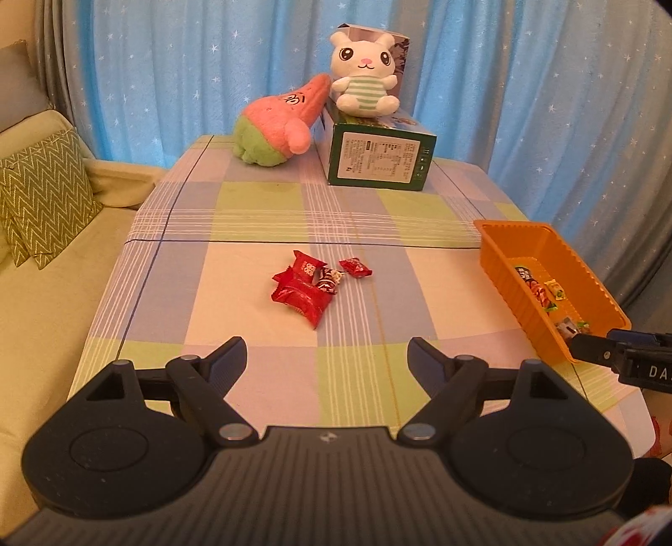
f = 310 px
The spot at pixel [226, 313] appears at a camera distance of 34.4 cm.
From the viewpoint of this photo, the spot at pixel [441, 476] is 4.5 cm away.
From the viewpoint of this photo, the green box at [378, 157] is 55.9 cm away.
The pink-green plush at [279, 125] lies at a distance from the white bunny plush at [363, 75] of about 18.4 cm.
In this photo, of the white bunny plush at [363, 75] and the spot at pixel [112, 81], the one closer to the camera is the white bunny plush at [363, 75].
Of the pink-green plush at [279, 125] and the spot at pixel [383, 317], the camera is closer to the spot at pixel [383, 317].
